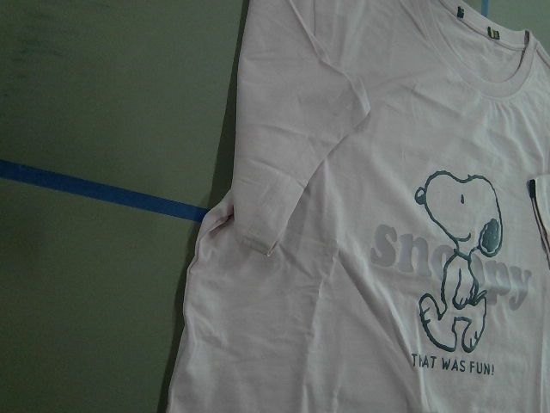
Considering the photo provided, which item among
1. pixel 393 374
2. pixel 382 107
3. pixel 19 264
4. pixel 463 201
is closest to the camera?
pixel 19 264

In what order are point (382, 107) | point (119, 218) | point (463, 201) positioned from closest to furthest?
point (119, 218) < point (382, 107) < point (463, 201)

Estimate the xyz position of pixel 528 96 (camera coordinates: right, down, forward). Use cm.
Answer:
(29.0, -12.8, 45.6)

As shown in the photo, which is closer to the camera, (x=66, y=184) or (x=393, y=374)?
(x=66, y=184)

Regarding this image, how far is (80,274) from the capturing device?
23.7 centimetres

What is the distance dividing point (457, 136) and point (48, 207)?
359mm

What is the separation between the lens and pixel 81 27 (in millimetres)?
253

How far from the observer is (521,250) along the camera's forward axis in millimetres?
421

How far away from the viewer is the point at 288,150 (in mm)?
306

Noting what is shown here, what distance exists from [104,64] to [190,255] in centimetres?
13.5

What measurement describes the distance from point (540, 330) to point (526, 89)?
26.8cm

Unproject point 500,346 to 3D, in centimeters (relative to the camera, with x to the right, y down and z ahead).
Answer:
(22.1, 13.5, 39.1)

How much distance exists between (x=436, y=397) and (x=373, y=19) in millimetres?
342

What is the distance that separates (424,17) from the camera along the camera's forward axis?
39.4cm

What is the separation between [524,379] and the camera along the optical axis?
0.40m

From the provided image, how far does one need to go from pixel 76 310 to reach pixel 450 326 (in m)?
0.31

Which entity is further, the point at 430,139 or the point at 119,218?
the point at 430,139

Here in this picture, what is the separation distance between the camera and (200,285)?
26.7 centimetres

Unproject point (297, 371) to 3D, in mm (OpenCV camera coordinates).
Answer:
(16, 118, 292)

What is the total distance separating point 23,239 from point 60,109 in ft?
0.26

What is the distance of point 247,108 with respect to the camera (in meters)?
0.30

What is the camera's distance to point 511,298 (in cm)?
40.4
